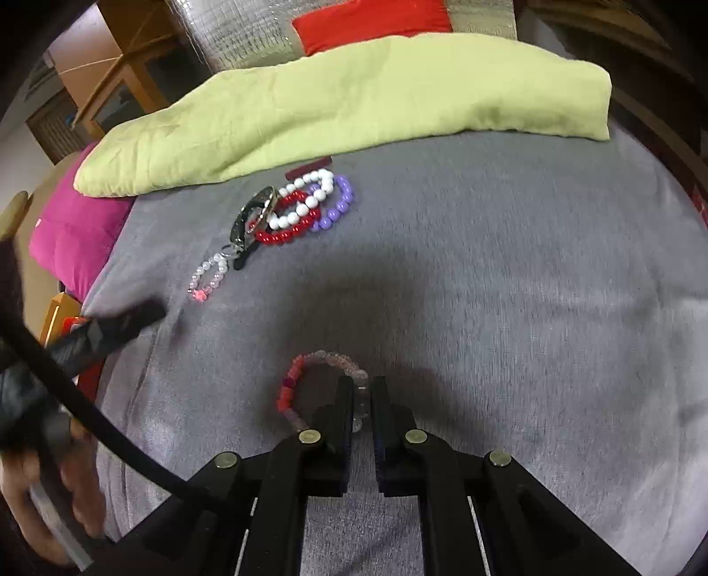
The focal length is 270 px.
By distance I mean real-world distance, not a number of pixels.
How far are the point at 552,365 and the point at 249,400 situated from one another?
17.8 centimetres

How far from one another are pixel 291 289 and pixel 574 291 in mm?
190

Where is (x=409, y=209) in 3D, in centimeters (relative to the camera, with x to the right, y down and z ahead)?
(3.9, -7.8, 19.3)

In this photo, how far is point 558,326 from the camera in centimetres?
12.7

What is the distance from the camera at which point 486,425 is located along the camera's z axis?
11.6 cm

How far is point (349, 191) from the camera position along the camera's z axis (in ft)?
0.67

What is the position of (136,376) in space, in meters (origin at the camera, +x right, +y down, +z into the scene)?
(-0.217, 0.062, 0.196)

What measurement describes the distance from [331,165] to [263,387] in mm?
221

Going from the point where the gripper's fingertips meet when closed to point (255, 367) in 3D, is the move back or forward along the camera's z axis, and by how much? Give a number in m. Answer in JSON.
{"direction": "forward", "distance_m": 0.035}

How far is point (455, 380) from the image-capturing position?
0.428 ft

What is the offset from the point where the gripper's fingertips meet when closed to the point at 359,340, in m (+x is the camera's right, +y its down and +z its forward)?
(-0.001, -0.021, 0.025)

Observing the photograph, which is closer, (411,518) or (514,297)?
(411,518)

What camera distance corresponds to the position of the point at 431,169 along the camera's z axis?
21.0 cm

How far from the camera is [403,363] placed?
0.14 metres

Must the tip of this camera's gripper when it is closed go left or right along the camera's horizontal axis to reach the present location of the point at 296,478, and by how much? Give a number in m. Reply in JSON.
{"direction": "left", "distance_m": 0.017}

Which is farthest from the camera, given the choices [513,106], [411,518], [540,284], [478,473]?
[513,106]

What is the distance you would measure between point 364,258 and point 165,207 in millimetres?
386

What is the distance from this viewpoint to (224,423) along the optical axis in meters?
0.15

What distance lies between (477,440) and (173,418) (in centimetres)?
20.7

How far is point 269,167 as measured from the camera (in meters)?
0.29

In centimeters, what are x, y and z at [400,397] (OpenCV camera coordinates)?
(2.1, 4.3, 13.4)

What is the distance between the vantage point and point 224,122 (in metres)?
0.25

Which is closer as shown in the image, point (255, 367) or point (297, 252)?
point (255, 367)

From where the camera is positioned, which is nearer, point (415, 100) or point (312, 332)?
point (312, 332)

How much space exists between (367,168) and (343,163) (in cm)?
3.3

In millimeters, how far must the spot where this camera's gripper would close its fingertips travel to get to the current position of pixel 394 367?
23

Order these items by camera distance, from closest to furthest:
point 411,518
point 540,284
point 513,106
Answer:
point 411,518 → point 540,284 → point 513,106
